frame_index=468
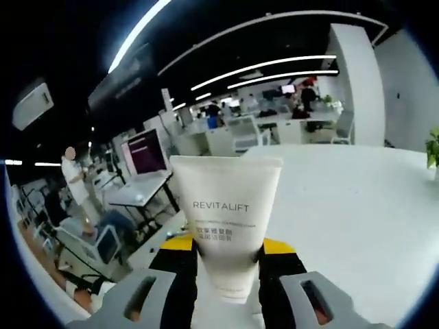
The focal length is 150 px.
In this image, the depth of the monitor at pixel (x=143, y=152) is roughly 2 feet.
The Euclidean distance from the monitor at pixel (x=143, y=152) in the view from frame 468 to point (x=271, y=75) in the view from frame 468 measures 14 feet.
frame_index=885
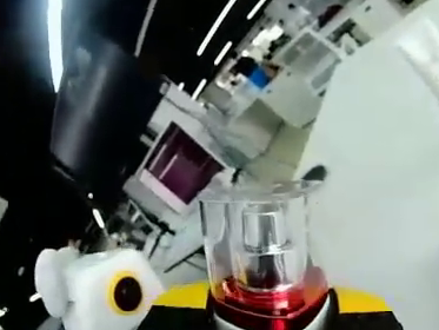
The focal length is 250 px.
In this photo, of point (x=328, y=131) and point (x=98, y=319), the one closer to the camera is point (x=98, y=319).
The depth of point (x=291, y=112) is 9 feet.
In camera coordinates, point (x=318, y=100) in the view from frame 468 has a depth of 10 feet.
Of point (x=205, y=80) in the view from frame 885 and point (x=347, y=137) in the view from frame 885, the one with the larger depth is point (x=205, y=80) in the view from frame 885.
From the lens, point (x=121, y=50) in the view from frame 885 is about 2 feet away.
